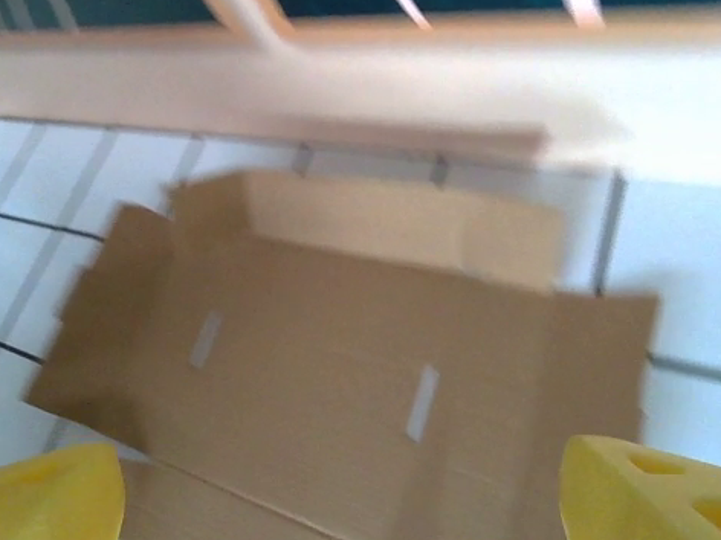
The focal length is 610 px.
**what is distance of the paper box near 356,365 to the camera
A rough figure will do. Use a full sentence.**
From the viewpoint of this photo, the paper box near 356,365 is 34 centimeters away.

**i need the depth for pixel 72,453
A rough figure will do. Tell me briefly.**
Pixel 72,453 is at a depth of 8 centimeters.

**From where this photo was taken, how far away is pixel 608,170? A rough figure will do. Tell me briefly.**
From the lens, pixel 608,170 is about 33 centimeters away.

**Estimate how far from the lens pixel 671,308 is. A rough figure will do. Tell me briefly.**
The image puts pixel 671,308 at a depth of 29 centimeters.

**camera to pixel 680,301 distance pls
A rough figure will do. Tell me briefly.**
Looking through the camera, pixel 680,301 is about 29 centimeters away.

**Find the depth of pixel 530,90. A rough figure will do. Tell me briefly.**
Along the camera's viewing axis, pixel 530,90 is 29 centimeters out.

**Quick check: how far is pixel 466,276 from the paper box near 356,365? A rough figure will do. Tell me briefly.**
Straight-line distance, pixel 466,276 to the paper box near 356,365: 8 centimeters.

